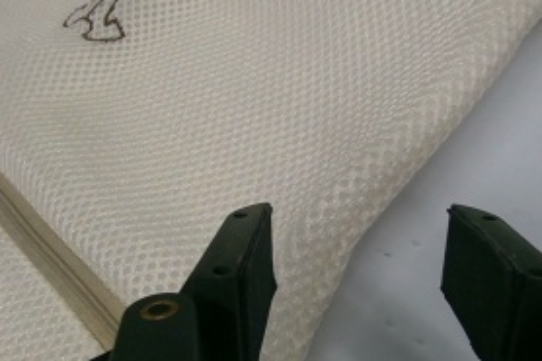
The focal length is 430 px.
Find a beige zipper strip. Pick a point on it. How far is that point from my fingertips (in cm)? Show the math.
Where the fingertips would meet: pixel (356, 246), depth ≈ 11.2 cm
Beige zipper strip: pixel (18, 227), depth ≈ 17.2 cm
Forward = object depth − fingertip depth = 17.2 − 11.2 = 6.0 cm
Right of the fingertips ≈ -13.3 cm
Down from the fingertips ≈ -0.4 cm
Total distance = √(forward² + right² + down²) = √(6.0² + (-13.3)² + (-0.4)²) = 14.6 cm
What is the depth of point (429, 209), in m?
0.15
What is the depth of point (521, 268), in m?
0.07
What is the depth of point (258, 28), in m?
0.20
